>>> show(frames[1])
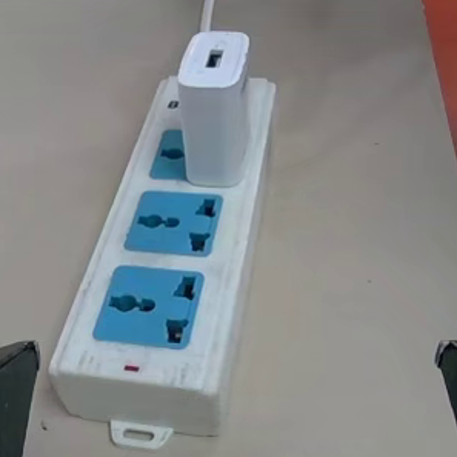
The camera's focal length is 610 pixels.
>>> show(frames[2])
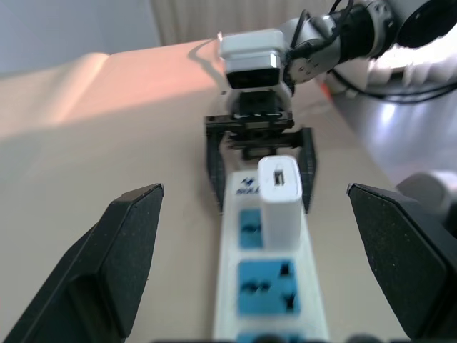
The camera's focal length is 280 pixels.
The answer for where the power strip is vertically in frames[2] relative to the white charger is down.
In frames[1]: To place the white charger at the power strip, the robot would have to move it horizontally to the left in the image.
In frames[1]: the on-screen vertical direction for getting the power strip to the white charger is up
